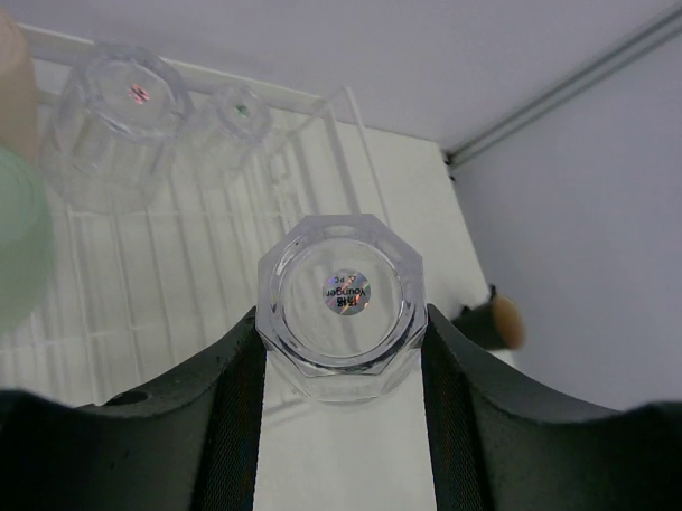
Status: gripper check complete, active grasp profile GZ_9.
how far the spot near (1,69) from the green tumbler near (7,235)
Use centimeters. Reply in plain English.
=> The distance separating the spot near (1,69) and the green tumbler near (7,235) is roughly 8.0 cm.
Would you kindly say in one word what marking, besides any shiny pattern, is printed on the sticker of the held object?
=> Text
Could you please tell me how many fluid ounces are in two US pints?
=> There are 32 US fluid ounces in two US pints.
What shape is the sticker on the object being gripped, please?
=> The sticker is round.
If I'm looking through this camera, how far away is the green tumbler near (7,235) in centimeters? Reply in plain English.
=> The scene depth at the green tumbler near (7,235) is 18.3 cm.
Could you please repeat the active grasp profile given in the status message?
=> The active grasp profile is GZ_9.
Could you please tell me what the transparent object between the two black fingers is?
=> It is a clear plastic cup, held upside down.
